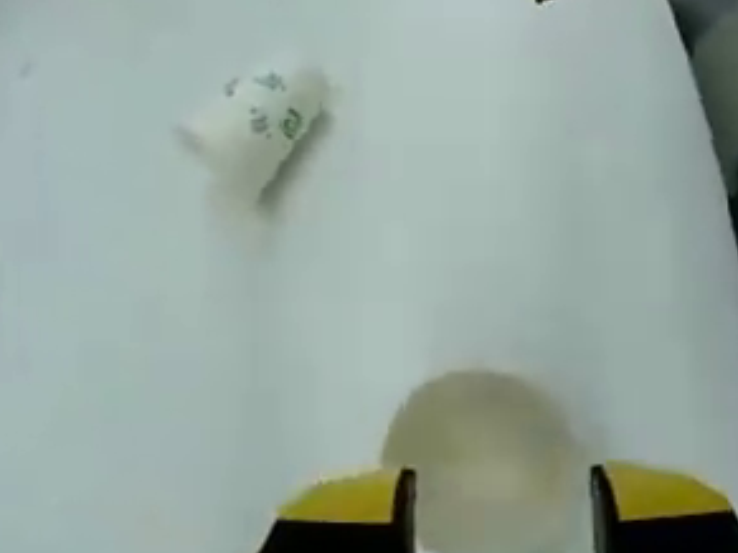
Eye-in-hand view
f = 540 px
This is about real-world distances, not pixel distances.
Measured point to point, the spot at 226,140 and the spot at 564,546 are 298 millimetres apart.
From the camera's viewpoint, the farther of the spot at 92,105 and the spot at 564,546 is the spot at 92,105.
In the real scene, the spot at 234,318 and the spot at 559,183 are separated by 218 millimetres, point to point.
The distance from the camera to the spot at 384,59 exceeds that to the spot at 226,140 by 55 millimetres.
